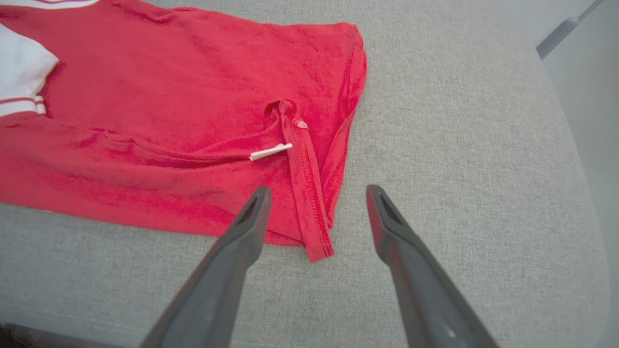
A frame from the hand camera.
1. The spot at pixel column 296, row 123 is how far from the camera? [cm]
19.0 cm
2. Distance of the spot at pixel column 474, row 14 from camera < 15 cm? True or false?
false
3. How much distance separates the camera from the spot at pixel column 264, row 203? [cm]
9.3 cm
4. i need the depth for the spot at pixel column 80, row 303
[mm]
163 mm
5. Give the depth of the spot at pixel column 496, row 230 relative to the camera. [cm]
20.1 cm
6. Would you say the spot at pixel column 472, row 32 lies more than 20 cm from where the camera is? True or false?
true
